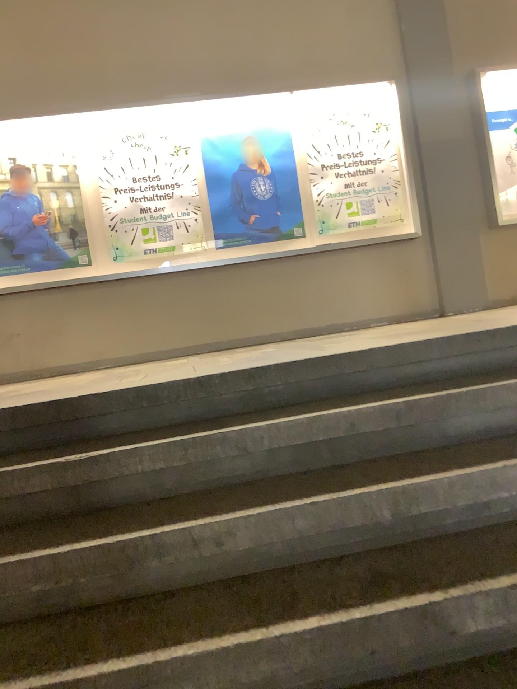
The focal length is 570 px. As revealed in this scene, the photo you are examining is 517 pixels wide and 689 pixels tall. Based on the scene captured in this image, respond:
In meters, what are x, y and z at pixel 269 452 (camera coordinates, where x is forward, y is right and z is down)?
(1.75, 0.04, 0.35)

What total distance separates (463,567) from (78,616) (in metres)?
0.90

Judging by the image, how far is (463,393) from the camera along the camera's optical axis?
1863mm

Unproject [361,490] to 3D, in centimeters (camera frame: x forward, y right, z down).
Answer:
(148, 27, 40)

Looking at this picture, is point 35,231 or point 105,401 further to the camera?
point 35,231

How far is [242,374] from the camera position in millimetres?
2045

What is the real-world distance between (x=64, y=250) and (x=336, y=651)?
4.43 m

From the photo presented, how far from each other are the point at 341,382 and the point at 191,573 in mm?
901

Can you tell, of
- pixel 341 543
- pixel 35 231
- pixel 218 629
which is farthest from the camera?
pixel 35 231

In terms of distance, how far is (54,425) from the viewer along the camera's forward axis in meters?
1.94

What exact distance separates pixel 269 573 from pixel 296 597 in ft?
0.55

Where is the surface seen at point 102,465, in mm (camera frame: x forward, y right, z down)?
(1687, -457, 380)

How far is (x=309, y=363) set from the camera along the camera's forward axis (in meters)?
2.08

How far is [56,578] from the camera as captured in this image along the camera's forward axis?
1.40 meters

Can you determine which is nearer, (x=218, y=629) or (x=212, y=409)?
(x=218, y=629)

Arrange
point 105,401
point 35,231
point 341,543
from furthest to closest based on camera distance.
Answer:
point 35,231, point 105,401, point 341,543

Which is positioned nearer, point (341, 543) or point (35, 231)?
point (341, 543)

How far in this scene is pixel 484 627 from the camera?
123cm

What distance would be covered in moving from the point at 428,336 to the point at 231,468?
94 cm

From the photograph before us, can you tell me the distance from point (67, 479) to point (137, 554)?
15.5 inches

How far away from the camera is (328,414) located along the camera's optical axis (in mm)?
1777

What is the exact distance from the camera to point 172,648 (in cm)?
115

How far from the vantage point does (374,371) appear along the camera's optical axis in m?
2.10
